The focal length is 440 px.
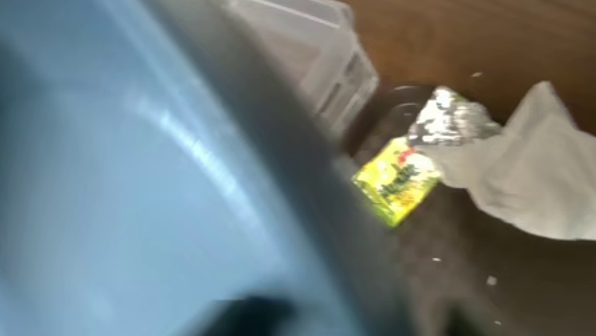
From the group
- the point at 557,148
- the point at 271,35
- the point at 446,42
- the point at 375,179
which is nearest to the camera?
the point at 557,148

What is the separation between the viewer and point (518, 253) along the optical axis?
312 mm

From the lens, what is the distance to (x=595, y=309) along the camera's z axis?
0.273 m

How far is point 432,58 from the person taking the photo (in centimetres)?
41.6

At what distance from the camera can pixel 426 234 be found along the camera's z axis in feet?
1.167

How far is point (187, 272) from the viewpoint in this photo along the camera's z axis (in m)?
0.101

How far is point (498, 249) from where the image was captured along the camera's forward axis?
32.1cm

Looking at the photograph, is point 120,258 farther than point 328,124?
No

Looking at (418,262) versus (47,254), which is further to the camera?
(418,262)

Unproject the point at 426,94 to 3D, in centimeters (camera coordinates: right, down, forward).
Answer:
(12.1, -6.9, 40.0)

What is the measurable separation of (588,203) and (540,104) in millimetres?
81

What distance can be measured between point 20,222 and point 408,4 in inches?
16.81

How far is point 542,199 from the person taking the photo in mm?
296

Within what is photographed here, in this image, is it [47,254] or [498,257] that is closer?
[47,254]

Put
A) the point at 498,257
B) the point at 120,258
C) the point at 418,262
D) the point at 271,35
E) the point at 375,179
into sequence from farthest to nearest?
the point at 271,35 > the point at 375,179 > the point at 418,262 > the point at 498,257 > the point at 120,258

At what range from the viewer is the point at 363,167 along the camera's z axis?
0.412 m

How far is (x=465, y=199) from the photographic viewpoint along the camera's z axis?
349 millimetres

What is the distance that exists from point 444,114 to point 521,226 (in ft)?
0.360

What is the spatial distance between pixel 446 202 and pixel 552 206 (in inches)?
3.34

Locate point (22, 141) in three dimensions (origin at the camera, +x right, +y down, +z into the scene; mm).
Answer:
(-67, -6, 115)

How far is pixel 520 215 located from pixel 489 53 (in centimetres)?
16.1

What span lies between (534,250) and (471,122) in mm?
111

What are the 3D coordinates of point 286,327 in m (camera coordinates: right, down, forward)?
(-0.002, 0.028, 0.076)
